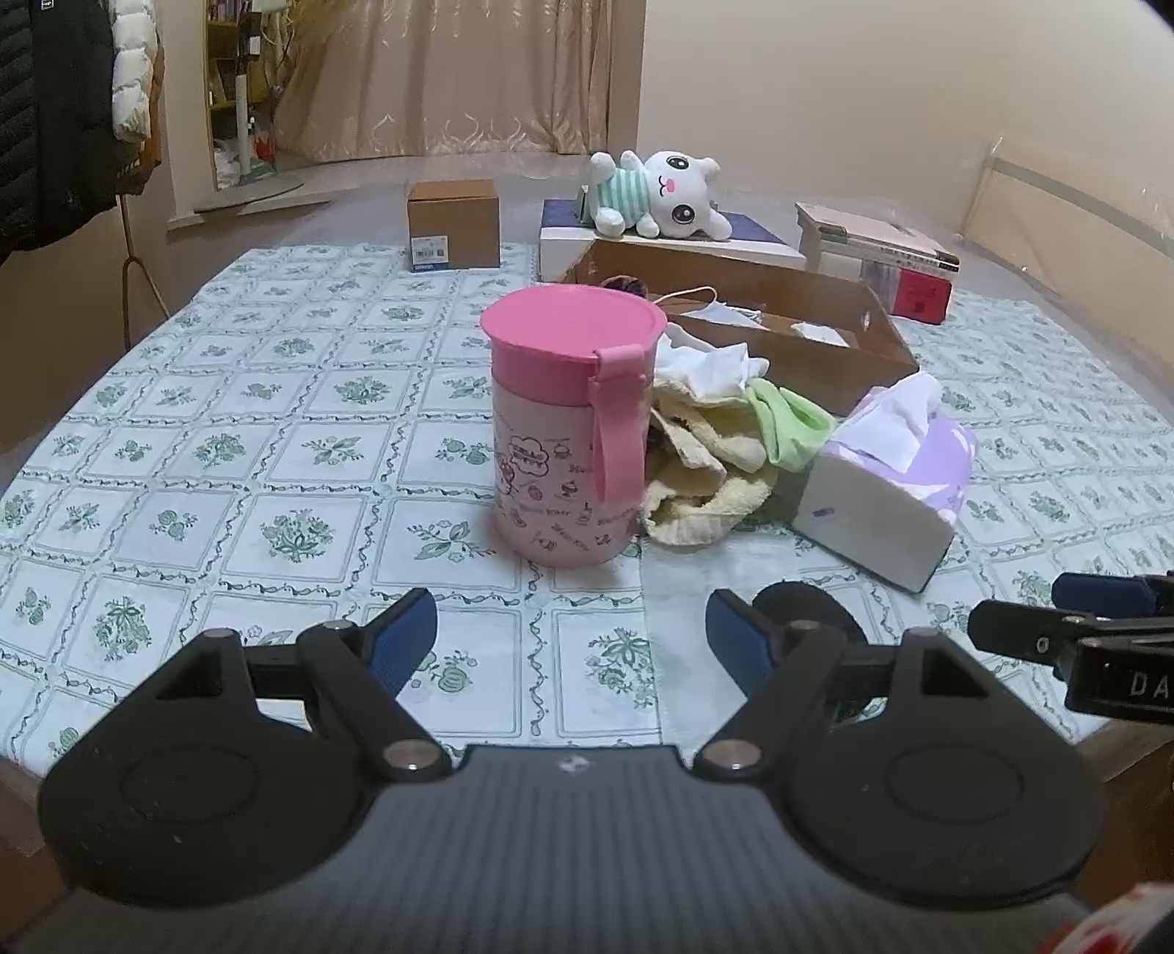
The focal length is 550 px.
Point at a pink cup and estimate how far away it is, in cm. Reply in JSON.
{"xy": [569, 426], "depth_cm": 25.2}
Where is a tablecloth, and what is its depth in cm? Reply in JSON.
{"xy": [221, 441], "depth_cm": 37.5}
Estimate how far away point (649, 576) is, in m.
0.30
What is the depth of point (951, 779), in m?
0.04
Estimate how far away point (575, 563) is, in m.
0.31
